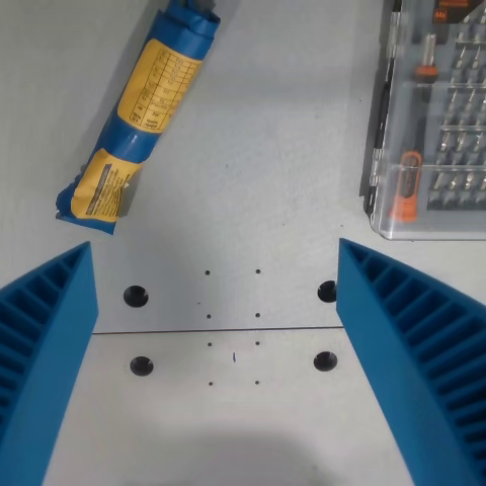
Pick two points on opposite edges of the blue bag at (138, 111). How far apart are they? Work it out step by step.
Real size ~ 3.0 cm
Edge pixels: (120, 101), (166, 126)
Size in the image = sqrt((166 - 120)**2 + (126 - 101)**2) = 52 px
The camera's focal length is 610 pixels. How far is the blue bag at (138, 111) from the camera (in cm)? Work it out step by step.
Distance from the camera = focal length * real size / size in the image = 610 * 3.0 / 52 = 35.2 cm
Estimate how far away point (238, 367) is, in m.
0.48
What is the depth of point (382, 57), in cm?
37.6
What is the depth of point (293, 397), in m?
0.49
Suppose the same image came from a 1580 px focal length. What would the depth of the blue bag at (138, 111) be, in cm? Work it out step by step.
Distance from the camera = focal length * real size / size in the image = 1580 * 3.0 / 52 = 91.2 cm
